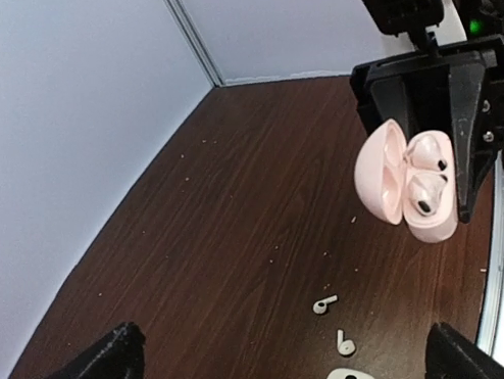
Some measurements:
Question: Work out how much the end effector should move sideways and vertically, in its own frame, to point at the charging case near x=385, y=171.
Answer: 3.9 centimeters to the right, 3.3 centimeters up

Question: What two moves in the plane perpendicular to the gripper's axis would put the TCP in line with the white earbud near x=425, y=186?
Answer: 5.5 centimeters to the right, 2.9 centimeters up

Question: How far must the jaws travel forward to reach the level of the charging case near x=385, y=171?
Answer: about 5.5 centimeters

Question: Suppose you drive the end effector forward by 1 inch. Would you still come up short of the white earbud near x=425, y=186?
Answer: yes

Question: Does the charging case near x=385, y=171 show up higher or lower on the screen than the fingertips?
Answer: higher

